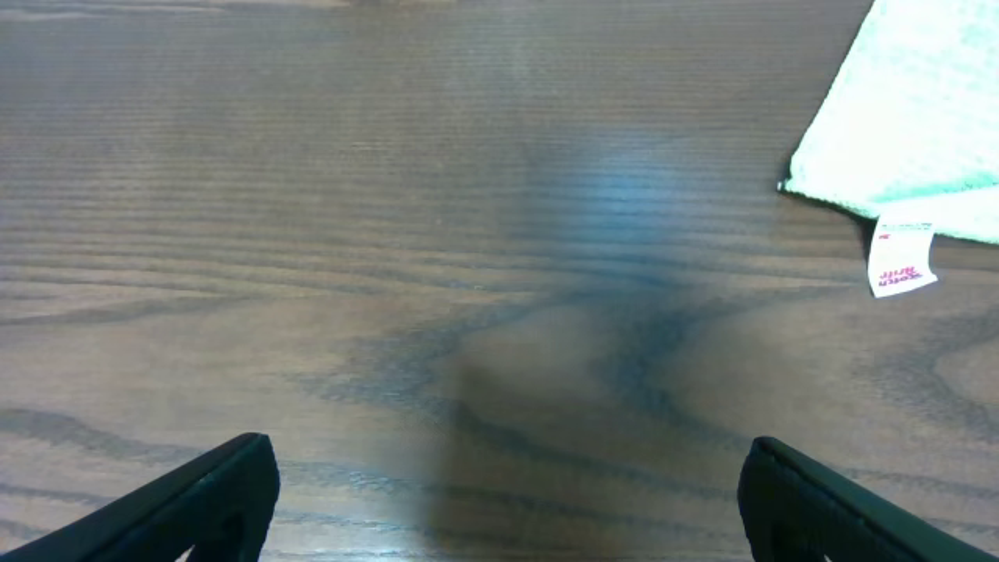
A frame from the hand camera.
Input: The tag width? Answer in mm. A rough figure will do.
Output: 24 millimeters
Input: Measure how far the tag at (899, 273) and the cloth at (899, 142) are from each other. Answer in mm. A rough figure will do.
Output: 69 millimeters
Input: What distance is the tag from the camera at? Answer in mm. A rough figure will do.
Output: 209 millimeters
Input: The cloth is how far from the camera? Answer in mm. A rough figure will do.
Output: 234 millimeters
